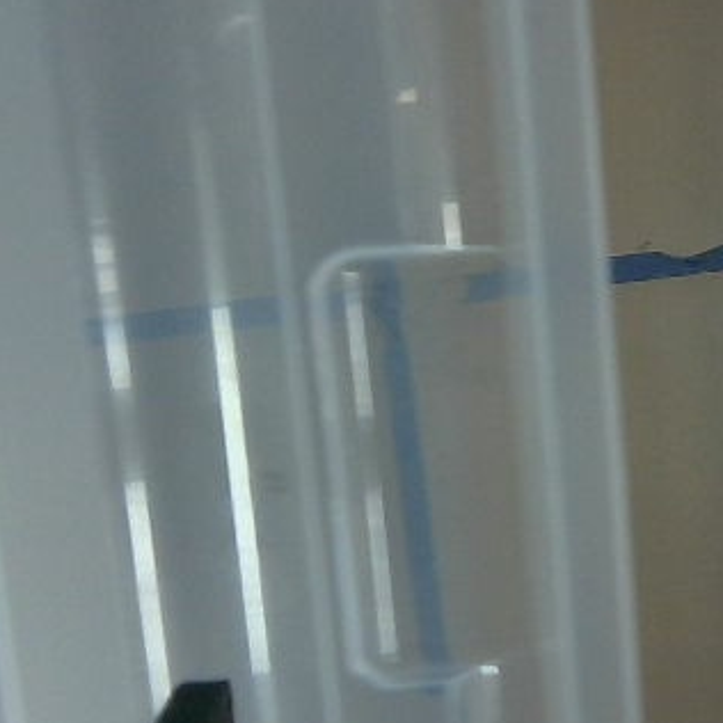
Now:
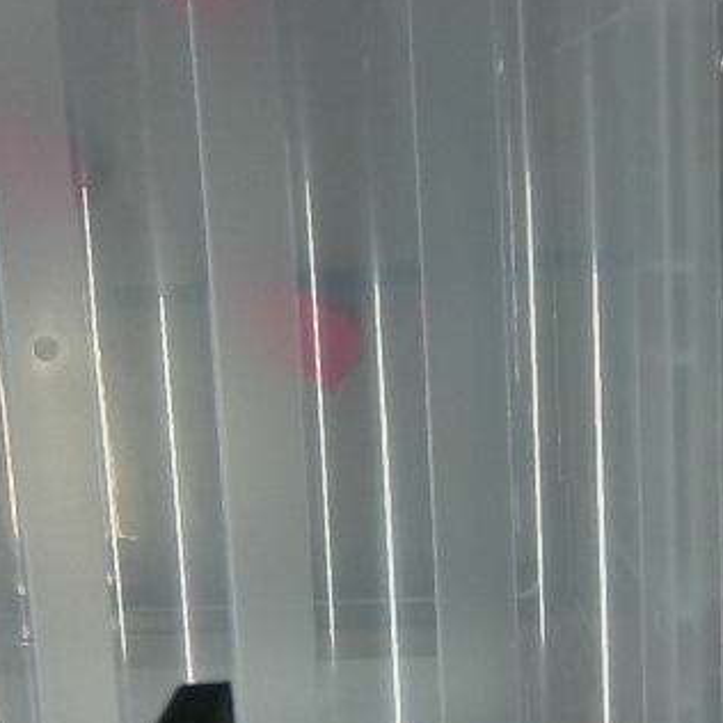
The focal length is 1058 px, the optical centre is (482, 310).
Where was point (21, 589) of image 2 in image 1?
out of view
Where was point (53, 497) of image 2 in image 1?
out of view
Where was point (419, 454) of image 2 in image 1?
out of view
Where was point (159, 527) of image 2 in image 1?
out of view
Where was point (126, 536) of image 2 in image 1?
out of view
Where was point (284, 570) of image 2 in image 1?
out of view
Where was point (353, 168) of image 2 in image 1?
out of view
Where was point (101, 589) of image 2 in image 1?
out of view
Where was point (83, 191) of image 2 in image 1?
out of view
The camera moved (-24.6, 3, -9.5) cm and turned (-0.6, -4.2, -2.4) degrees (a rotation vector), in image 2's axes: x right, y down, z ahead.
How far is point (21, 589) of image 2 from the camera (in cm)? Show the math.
In image 1: out of view, so can't triangulate
Depth by eye: about 34.4 cm
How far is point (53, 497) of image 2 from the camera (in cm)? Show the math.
In image 1: out of view, so can't triangulate
Depth by eye: about 34.0 cm
